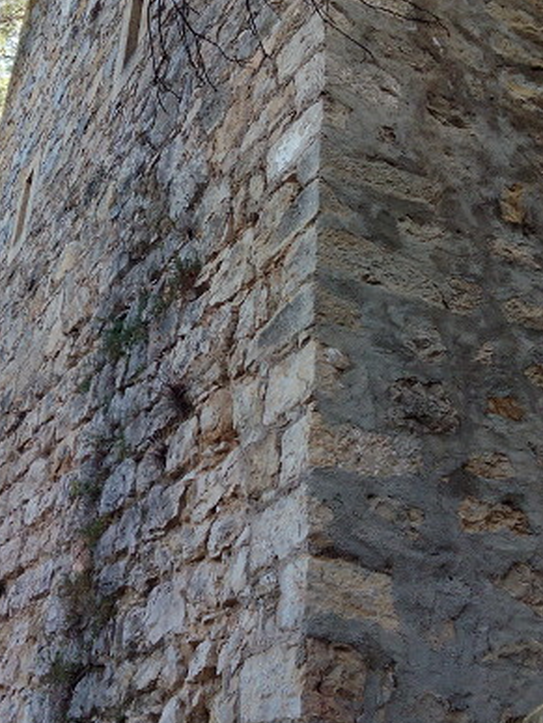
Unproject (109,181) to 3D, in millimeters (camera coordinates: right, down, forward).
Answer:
(-696, -773, 4386)

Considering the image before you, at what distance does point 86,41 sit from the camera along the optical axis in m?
5.63

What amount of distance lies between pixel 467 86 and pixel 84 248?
6.72ft

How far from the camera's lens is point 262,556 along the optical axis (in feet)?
7.84

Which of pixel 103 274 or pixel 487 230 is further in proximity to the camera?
pixel 103 274

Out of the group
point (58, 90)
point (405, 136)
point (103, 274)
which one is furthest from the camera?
point (58, 90)

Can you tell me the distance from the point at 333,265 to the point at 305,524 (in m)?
0.64

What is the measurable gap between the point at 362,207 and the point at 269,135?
0.47m

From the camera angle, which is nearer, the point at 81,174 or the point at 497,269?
the point at 497,269

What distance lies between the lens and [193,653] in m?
2.59

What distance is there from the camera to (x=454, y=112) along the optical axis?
2913 millimetres

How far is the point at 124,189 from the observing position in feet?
13.6

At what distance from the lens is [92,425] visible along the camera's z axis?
12.1ft

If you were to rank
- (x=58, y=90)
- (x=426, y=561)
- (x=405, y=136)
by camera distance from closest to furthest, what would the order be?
(x=426, y=561)
(x=405, y=136)
(x=58, y=90)

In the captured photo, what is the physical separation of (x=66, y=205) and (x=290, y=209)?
259 cm

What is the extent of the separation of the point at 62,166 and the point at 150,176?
1.67 m

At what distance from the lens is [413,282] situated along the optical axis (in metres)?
2.62

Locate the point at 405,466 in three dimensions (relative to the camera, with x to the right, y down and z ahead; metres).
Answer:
(0.31, 0.24, 2.40)

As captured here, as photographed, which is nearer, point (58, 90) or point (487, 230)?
point (487, 230)

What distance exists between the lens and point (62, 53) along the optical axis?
243 inches

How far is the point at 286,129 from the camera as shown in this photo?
2.83 metres

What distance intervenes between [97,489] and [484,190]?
5.20ft

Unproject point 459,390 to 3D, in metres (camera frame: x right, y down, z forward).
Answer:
(0.46, 0.07, 2.57)
